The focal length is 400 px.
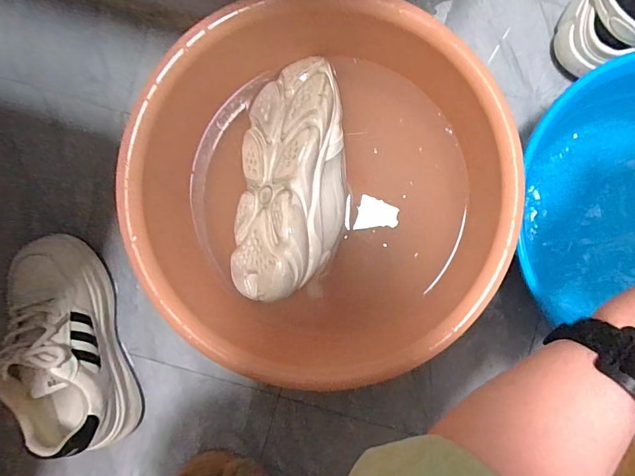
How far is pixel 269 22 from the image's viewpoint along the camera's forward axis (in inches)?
16.72

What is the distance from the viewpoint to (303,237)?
0.430 m

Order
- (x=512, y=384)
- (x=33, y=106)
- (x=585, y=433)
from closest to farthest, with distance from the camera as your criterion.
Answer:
1. (x=585, y=433)
2. (x=512, y=384)
3. (x=33, y=106)

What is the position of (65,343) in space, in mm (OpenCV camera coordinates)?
(-269, 115, 479)

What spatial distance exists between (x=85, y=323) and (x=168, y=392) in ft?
0.454

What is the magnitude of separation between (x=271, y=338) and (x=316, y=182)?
0.172 metres

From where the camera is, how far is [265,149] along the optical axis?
1.516ft

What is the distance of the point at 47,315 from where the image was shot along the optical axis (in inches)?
19.49

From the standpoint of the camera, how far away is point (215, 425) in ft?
1.806

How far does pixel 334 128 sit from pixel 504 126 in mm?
181

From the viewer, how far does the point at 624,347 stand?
20.8 cm

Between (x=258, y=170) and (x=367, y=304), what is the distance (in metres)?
0.195

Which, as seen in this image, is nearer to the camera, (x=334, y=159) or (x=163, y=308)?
(x=163, y=308)

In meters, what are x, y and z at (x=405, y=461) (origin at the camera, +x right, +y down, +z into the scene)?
(0.050, 0.125, 0.223)

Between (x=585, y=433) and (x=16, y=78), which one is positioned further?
(x=16, y=78)

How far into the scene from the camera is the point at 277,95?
18.45 inches

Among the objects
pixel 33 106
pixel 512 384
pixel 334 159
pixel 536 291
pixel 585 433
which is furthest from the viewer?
pixel 33 106

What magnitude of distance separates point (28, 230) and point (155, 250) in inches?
7.86

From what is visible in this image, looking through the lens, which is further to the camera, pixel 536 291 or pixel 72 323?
pixel 72 323

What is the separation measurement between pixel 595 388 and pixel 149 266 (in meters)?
0.378

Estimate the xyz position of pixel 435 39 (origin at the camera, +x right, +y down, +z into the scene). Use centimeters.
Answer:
(11.7, -19.5, 38.3)

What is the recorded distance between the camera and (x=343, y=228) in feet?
1.567

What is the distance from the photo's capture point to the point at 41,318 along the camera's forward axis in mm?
500
